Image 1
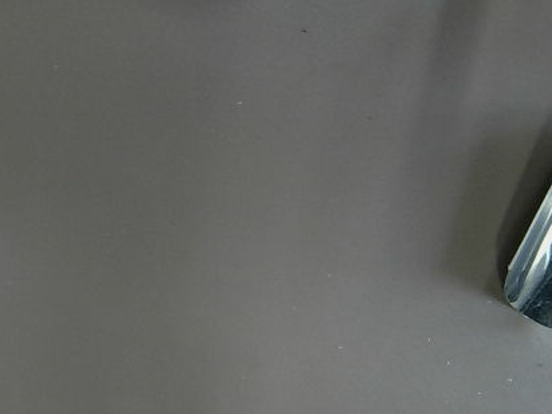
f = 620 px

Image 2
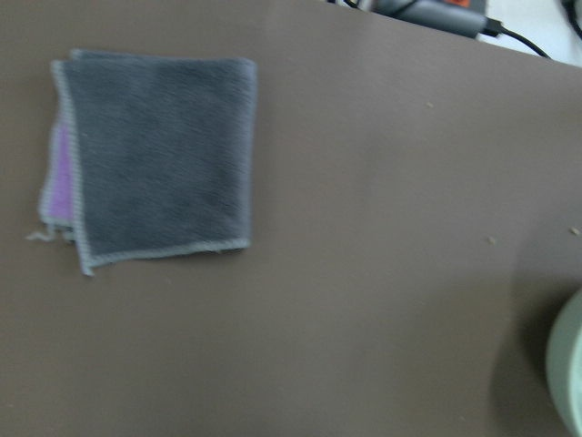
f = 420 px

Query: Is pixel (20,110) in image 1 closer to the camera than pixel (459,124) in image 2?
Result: No
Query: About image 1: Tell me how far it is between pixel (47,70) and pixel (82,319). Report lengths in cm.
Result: About 14.8 centimeters
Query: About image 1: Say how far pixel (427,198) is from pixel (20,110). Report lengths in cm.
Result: About 24.7 centimeters
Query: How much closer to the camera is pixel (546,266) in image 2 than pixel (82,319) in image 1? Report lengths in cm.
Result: 8.1 centimeters
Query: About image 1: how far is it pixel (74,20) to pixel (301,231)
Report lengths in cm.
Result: About 18.2 centimeters
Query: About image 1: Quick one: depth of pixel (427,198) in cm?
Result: About 38.0 centimeters
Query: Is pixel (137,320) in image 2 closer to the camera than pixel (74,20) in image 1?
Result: Yes
